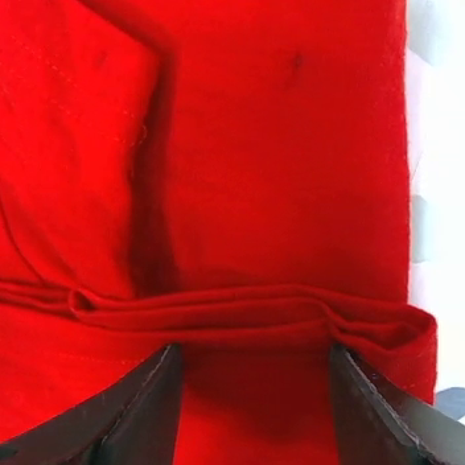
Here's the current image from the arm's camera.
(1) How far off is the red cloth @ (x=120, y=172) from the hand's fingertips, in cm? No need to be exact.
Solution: 6 cm
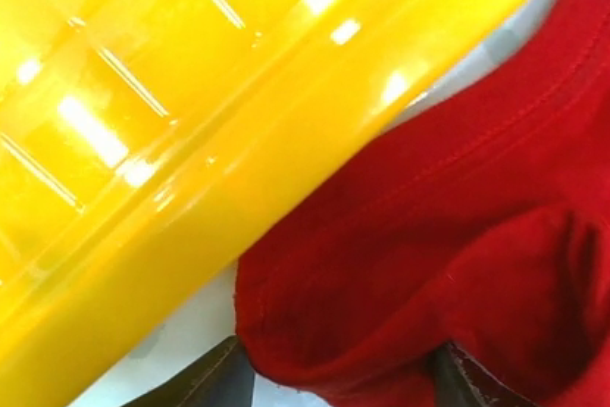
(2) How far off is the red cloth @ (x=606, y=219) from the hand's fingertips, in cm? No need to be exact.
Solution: 8 cm
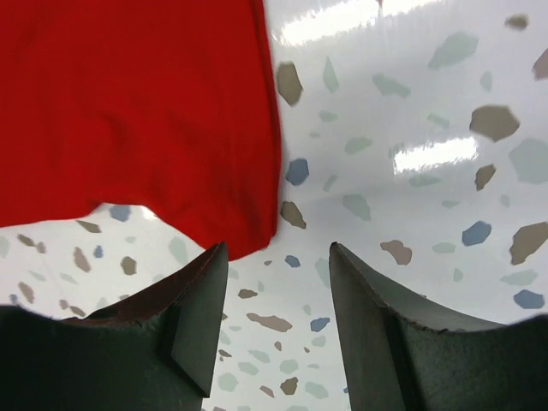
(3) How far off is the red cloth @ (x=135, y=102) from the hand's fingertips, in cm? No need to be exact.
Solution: 11 cm
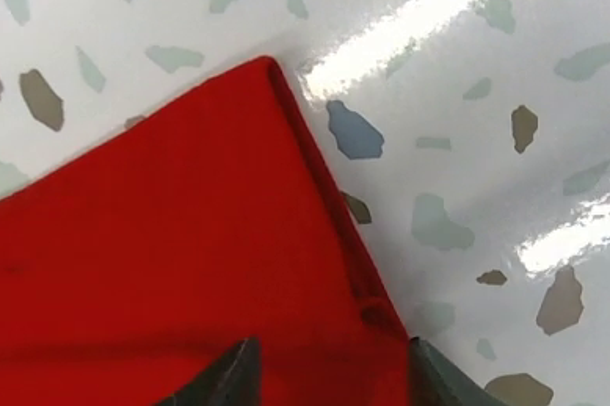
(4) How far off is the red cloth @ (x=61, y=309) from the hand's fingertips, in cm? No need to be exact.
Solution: 12 cm
